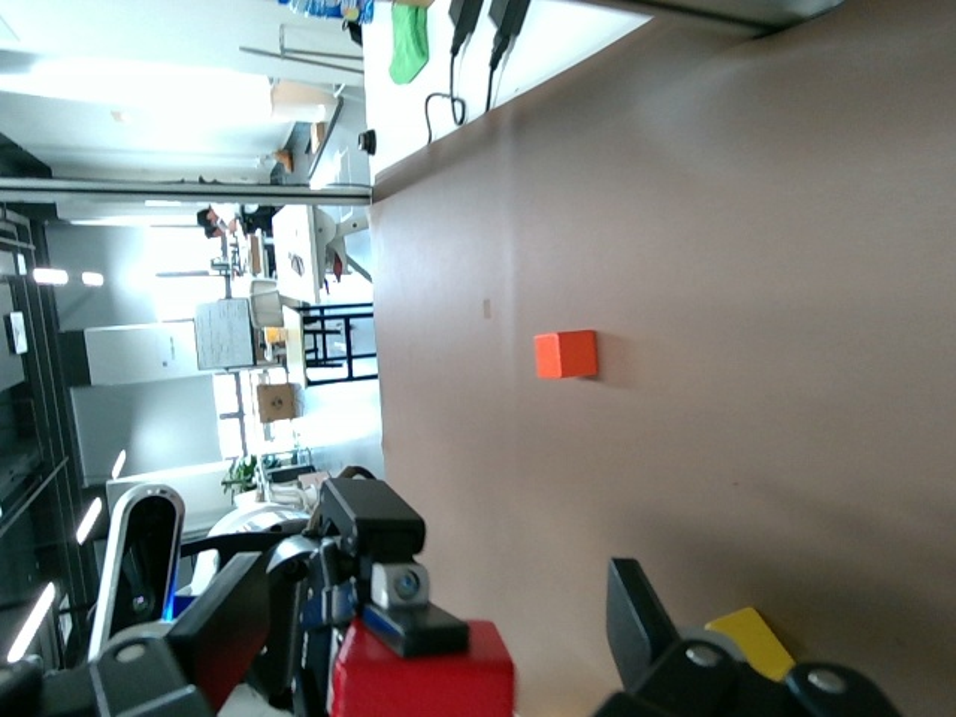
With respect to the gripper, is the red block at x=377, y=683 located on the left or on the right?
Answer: left
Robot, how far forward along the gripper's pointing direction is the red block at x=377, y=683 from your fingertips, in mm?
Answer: 36 millimeters
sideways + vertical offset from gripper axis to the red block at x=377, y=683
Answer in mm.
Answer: left: 26 millimeters and down: 61 millimeters
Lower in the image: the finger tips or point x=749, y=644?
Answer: point x=749, y=644
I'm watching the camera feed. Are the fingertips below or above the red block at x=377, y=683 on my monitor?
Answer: above
